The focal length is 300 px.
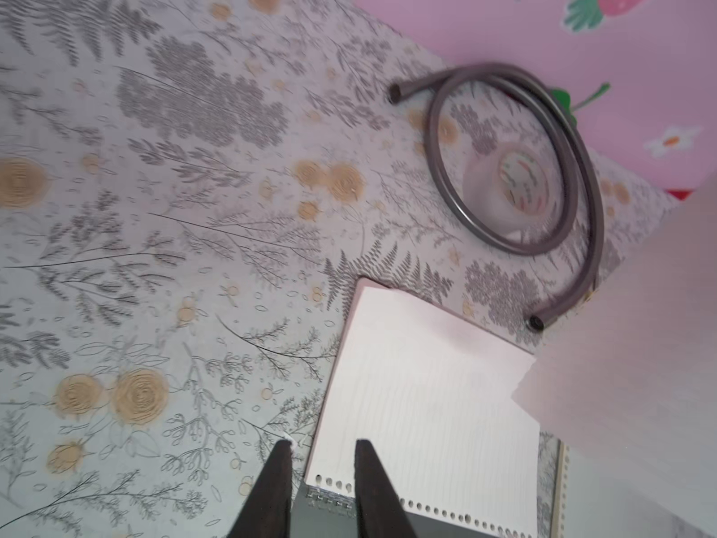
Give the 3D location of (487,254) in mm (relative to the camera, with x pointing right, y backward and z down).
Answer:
(153, -380, -15)

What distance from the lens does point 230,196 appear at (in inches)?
10.69

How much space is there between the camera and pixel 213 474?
220 mm

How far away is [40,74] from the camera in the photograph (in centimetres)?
23.0

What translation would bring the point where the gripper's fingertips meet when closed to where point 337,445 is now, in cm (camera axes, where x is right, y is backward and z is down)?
(-1.1, -16.7, 9.3)

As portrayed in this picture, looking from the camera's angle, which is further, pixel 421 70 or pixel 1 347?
pixel 421 70

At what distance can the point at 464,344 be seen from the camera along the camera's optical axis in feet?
1.110

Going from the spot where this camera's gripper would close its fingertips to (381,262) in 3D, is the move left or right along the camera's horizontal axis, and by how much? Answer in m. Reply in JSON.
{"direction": "right", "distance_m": 0.031}

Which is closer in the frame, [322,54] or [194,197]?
[194,197]

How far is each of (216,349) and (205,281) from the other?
0.181 ft

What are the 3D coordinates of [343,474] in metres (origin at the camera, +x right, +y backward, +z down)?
(-0.014, -0.258, 0.169)

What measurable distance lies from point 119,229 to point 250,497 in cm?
24.9

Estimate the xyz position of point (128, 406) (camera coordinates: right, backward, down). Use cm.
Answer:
(-17.3, -20.7, 9.7)

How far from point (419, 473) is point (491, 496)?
8.8cm

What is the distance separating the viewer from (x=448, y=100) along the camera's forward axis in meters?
0.413

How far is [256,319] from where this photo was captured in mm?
257

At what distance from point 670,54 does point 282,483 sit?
25.29 inches

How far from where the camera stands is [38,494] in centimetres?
17.7

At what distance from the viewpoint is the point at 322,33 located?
354 millimetres

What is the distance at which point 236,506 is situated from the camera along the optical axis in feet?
0.727

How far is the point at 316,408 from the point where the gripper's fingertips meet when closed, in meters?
0.182

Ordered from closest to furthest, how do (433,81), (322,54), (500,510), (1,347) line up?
(1,347), (500,510), (322,54), (433,81)

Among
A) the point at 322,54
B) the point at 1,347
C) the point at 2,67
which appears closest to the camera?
the point at 1,347

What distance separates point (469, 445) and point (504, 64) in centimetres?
45.3

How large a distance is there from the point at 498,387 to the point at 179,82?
1.440ft

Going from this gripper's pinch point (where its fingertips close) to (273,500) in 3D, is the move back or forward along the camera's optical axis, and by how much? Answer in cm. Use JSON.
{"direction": "back", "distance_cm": 2.8}
